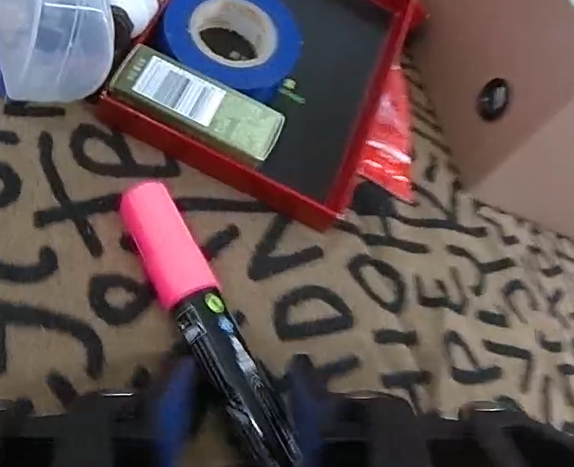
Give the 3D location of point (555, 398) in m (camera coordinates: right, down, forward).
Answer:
(0.131, 0.079, 0.247)

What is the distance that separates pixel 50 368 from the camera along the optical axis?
0.464 feet

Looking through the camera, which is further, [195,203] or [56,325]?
[195,203]

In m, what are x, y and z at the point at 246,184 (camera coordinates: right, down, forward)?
(-0.015, -0.018, 0.212)

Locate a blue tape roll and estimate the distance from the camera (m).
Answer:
(231, 37), 0.227 m

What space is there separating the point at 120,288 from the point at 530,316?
0.683 feet

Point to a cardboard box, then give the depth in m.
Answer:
(562, 75), 0.260 m

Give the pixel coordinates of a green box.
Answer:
[197, 102]

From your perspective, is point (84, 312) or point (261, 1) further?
point (261, 1)

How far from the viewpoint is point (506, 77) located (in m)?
0.296

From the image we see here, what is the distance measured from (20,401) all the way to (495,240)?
0.820 feet

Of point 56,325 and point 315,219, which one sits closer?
point 56,325

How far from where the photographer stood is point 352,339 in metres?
0.204

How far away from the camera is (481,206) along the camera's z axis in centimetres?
31.6

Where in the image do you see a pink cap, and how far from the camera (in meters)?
[189, 285], 0.163 meters

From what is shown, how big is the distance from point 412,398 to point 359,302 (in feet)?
0.139

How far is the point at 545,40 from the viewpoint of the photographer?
0.273 meters

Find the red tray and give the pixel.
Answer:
[372,113]

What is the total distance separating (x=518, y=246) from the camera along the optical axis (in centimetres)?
30.9

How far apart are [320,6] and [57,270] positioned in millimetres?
171

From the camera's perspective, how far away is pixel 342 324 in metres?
0.205

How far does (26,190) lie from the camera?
0.169 m
